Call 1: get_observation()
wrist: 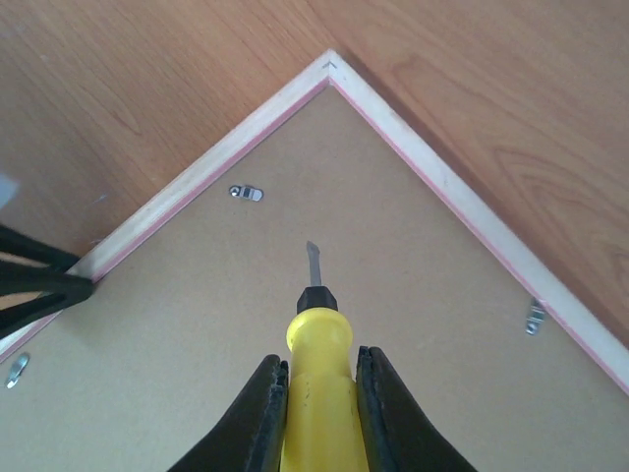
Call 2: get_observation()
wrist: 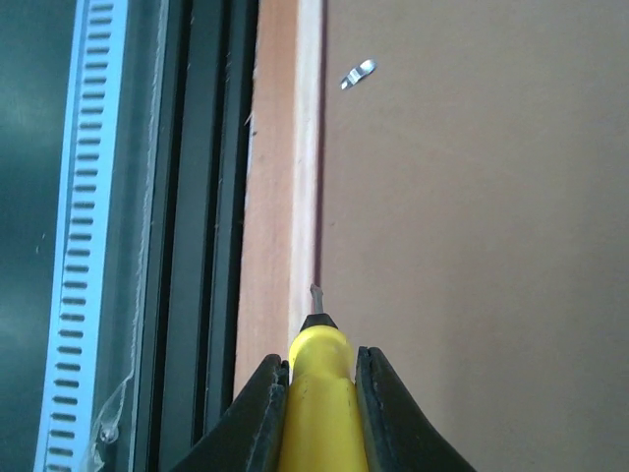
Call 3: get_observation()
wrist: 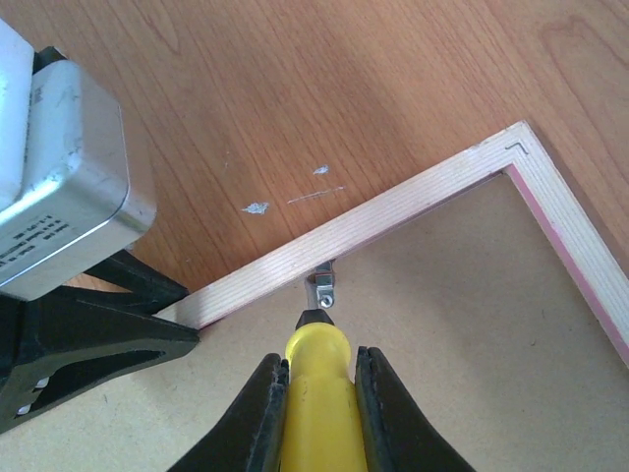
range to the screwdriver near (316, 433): 2.4 inches
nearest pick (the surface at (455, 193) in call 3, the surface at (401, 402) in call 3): the surface at (401, 402) in call 3
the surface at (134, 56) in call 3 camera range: 8.4 inches
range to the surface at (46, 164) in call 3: 2.7 inches
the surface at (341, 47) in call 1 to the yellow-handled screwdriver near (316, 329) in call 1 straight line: 9.5 inches
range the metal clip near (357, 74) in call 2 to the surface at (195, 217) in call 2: 5.5 inches
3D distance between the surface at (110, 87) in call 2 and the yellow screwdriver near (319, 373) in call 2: 10.7 inches
